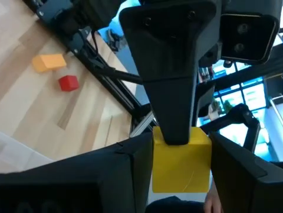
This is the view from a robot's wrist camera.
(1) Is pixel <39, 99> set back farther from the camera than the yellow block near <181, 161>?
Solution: yes
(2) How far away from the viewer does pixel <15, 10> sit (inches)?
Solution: approx. 17.1in
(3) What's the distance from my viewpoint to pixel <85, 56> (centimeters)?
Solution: approx. 56.0cm
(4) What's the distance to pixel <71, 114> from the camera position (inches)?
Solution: approx. 18.8in
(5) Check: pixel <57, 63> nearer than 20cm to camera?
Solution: no
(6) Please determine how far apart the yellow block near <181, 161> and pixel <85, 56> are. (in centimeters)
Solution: approx. 52.3cm
